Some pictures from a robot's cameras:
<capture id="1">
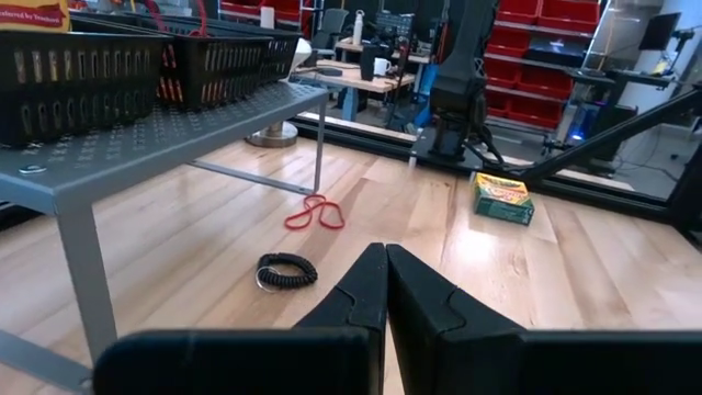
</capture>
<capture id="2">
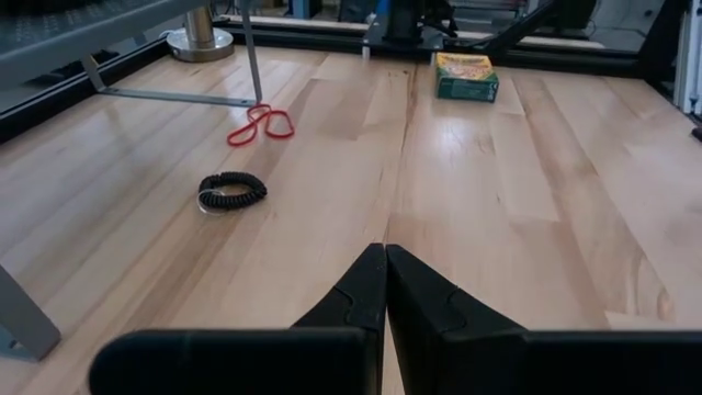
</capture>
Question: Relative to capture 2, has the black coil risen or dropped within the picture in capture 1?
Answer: dropped

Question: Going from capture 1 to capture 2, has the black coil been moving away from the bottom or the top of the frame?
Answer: the bottom

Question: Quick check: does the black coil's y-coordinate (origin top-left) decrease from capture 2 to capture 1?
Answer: no

